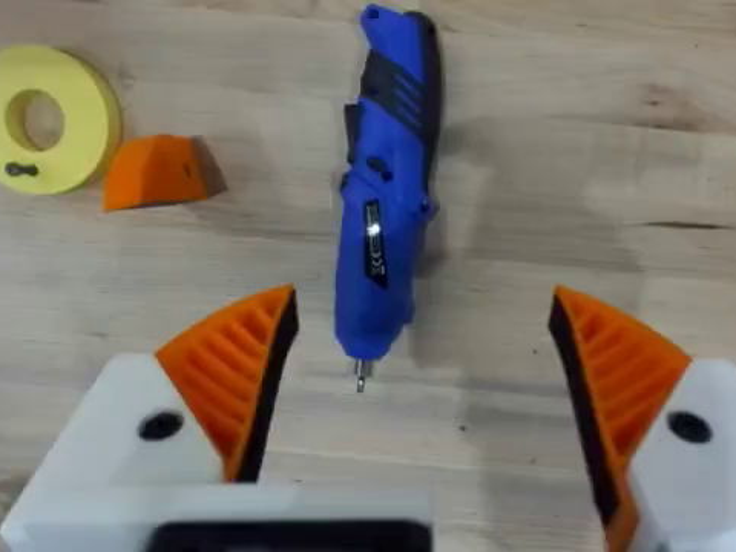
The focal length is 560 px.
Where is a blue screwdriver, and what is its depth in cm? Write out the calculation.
Position in the image: (394, 112)
Endpoints: (343, 197), (433, 201)
Span in pixels = sqrt((433 - 343)^2 + (201 - 197)^2) = 90 px
Physical span ≈ 5.3 cm
Distance from the camera = focal length * physical span / span in pixels = 560 * 5.3 / 90 = 33.0 cm
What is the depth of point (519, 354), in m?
0.375
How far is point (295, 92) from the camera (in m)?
0.349
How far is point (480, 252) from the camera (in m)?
0.364
